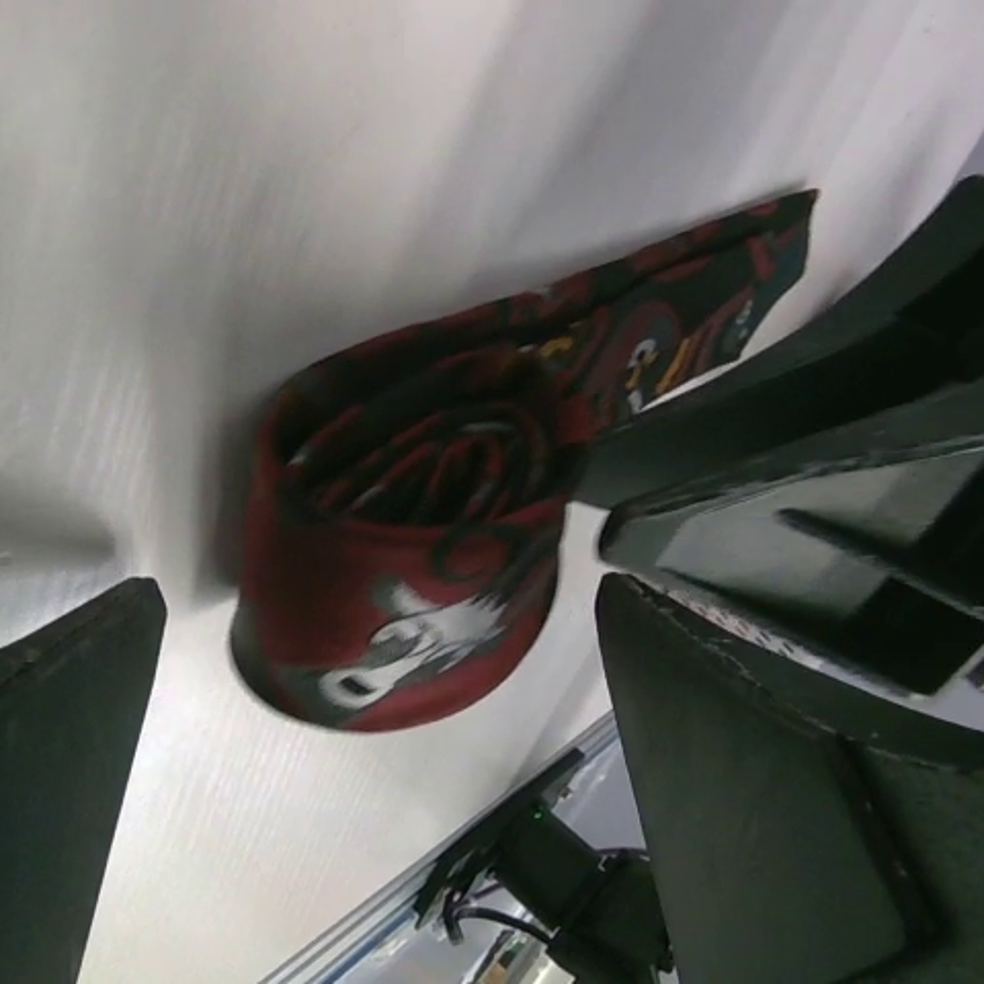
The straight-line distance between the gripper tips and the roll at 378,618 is 0.009 m.
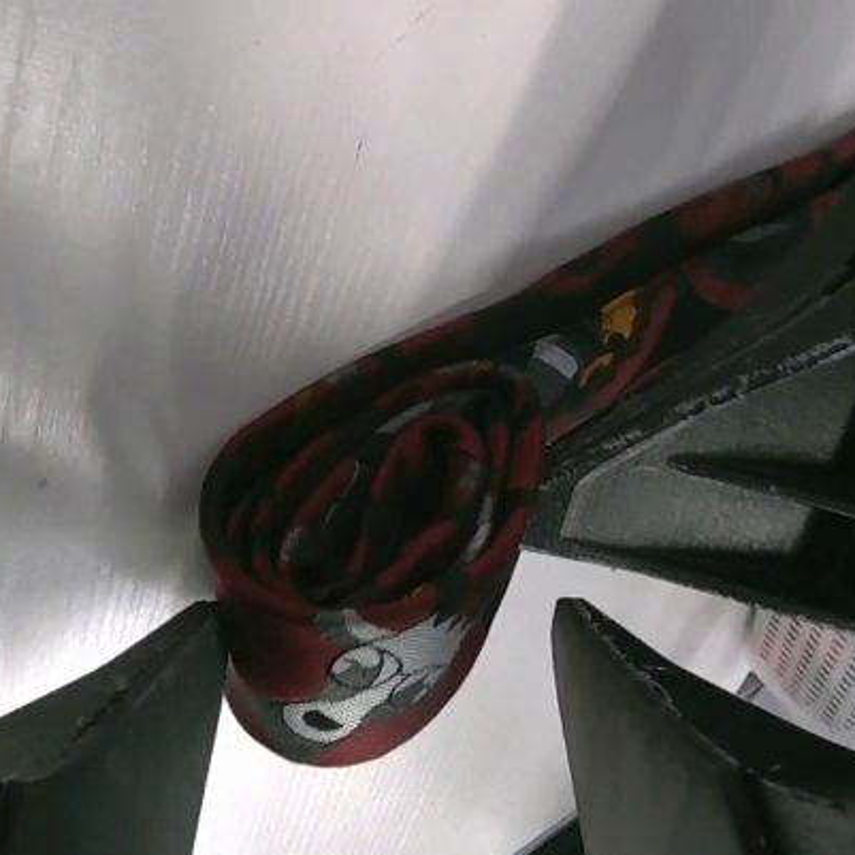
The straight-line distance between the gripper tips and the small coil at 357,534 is 0.014 m.
